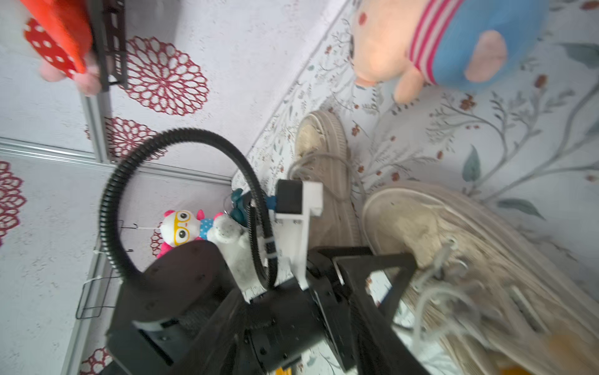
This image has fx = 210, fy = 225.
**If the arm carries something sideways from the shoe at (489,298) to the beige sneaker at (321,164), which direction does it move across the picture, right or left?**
left

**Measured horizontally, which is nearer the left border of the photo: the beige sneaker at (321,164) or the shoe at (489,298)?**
the beige sneaker

